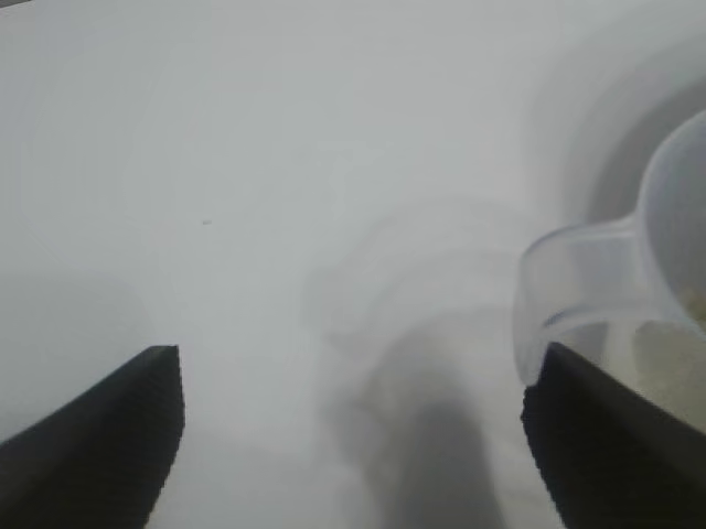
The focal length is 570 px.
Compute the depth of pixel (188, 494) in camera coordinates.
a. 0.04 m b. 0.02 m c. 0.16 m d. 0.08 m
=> c
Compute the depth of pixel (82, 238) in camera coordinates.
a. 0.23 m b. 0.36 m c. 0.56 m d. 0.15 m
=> a
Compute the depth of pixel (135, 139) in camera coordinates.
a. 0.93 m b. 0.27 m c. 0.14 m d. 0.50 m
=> b
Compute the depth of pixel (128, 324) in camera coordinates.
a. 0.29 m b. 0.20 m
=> b
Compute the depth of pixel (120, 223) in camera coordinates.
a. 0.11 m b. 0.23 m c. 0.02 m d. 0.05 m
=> b
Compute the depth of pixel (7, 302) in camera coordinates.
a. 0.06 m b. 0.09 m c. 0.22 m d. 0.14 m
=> c
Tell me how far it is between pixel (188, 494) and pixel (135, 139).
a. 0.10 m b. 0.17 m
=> b
